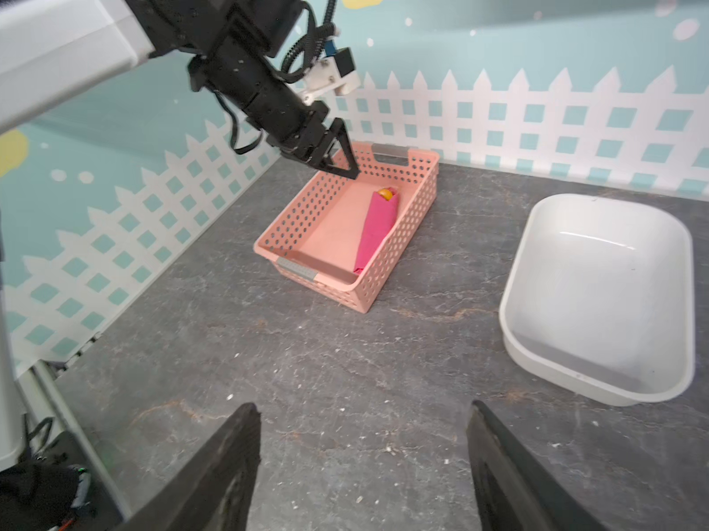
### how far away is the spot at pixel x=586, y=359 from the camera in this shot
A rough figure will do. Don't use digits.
Thirty-four centimetres.

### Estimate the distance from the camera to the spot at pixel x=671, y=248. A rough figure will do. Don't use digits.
Thirty-four centimetres.

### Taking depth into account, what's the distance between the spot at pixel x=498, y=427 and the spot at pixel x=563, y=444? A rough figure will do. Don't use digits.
Thirty-two centimetres.

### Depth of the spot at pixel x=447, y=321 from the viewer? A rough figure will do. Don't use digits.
Forty-two centimetres.

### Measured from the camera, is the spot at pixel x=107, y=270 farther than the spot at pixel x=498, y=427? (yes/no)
Yes.

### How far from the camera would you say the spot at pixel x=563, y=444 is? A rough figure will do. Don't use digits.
Thirty-one centimetres.

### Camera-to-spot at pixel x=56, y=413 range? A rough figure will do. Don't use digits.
Fifty-one centimetres.

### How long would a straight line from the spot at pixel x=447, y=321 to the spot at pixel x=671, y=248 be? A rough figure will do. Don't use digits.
Twenty-seven centimetres.

